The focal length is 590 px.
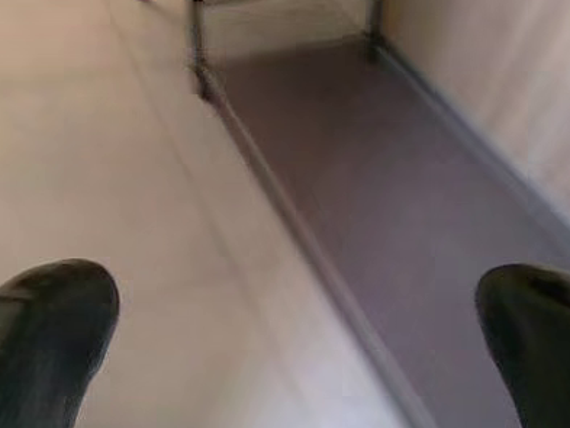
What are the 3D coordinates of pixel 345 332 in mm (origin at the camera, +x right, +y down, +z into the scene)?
(91, 182, 900)

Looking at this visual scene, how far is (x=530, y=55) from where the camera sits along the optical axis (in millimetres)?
1028

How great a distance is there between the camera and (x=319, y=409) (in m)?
0.831

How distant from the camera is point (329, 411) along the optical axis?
2.726 feet

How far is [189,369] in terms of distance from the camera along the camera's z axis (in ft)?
2.755

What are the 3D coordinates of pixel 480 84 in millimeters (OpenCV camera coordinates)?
(371, -246, 1151)

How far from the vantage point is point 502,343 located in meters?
0.096

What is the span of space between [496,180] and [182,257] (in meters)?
0.598

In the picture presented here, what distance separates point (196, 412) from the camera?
0.815 metres

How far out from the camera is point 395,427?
823mm

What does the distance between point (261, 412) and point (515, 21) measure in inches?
30.42

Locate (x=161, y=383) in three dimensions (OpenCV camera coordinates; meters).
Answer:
(-0.177, 0.243, 0.826)

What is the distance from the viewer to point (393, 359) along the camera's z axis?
0.878 metres

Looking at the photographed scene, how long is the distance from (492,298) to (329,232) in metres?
0.902

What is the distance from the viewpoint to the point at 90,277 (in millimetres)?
94
